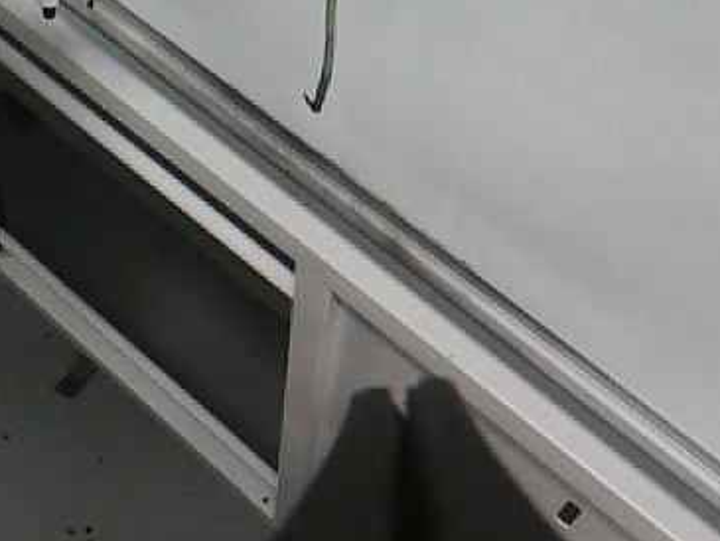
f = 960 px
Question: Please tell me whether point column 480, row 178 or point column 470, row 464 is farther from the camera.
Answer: I think point column 480, row 178.

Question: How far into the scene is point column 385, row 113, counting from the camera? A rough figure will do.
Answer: Looks like 30 centimetres.

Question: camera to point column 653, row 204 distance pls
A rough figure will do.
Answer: Maybe 24 centimetres.

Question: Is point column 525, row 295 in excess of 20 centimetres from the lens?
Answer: Yes.

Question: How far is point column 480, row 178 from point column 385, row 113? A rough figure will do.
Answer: 4 centimetres or so.

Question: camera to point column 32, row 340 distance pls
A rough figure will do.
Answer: It's 124 centimetres away.

